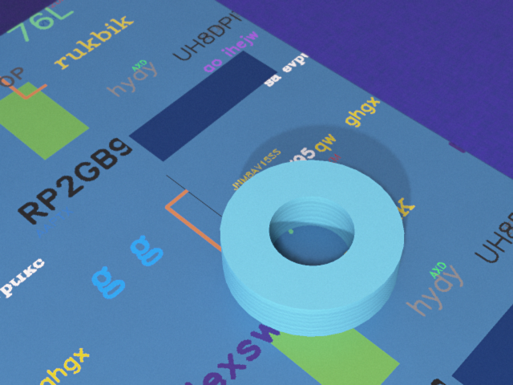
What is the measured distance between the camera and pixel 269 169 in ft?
1.121

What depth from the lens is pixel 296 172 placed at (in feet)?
1.117

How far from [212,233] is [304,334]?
0.059m

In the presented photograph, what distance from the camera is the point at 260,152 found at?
1.221ft

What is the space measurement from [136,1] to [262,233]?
17.2cm

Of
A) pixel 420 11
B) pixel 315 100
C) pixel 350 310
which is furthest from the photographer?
pixel 420 11

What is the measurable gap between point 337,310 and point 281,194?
0.054 metres

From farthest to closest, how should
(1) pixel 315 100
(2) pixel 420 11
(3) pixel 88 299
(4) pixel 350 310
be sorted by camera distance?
1. (2) pixel 420 11
2. (1) pixel 315 100
3. (3) pixel 88 299
4. (4) pixel 350 310

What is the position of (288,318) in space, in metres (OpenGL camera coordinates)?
(0.012, -0.045, -0.309)

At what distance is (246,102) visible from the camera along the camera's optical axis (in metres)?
0.391

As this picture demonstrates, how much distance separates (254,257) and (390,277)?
0.050 metres

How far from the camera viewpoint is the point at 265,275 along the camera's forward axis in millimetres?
311

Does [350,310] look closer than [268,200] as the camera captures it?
Yes

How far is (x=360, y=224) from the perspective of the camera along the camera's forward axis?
1.063 ft

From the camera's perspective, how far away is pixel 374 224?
32.4cm

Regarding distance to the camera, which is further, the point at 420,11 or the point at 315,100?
the point at 420,11

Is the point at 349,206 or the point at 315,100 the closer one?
the point at 349,206

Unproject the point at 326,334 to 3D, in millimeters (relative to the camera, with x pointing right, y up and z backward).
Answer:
(26, -52, -316)

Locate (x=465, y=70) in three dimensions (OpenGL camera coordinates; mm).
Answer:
(389, 227, -1611)

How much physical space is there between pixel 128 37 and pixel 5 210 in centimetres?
11.2

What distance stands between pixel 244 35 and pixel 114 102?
73 mm

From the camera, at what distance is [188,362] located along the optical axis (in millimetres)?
311

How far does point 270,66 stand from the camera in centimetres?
40.5
